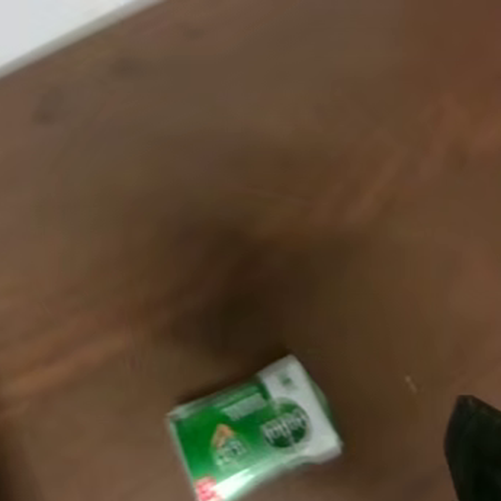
> The gripper must shift which way to line up with the green Dettol soap box at (253, 430), left or right?
right
> After a 7.5 inches push forward along its pointing axis, is the end effector still shy of the green Dettol soap box at (253, 430)? True or false?
false
